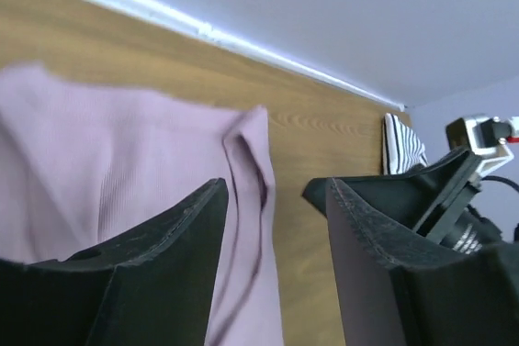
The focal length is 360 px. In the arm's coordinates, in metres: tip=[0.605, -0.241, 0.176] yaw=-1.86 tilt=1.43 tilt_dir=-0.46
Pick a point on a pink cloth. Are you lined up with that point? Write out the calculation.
Pink cloth: at (92, 160)
Where the gripper would land if it went straight down: (106, 236)
Gap right in the image ≈ -0.021 m
Gap up in the image ≈ 0.047 m
Image right, in the arm's axes = (cos(yaw), sin(yaw)) = (cos(-1.86), sin(-1.86)) = (-0.285, -0.958)
Image up, in the arm's axes = (-sin(yaw), cos(yaw)) = (0.958, -0.285)
Move = gap right × image right + gap up × image up = -0.021 × (-0.285, -0.958) + 0.047 × (0.958, -0.285) = (0.051, 0.007) m
New position = tip + move = (0.605, -0.241) + (0.051, 0.007) = (0.656, -0.234) m
Distance to move = √(0.051² + 0.007²) = 0.051 m
Lined up (within 0.02 m)? 0.051 ≥ 0.02, so no
